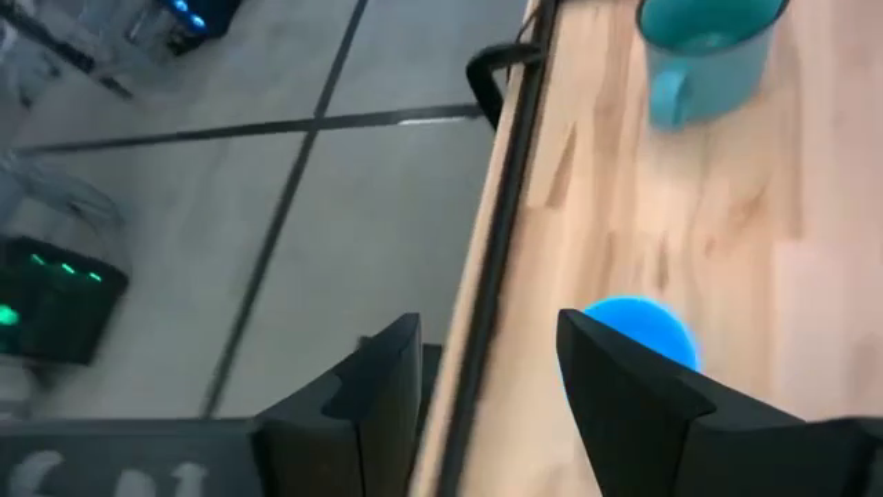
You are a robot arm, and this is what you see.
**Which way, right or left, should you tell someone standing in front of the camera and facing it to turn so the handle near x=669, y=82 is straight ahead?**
Left.

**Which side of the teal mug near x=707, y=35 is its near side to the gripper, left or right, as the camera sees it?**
Left.

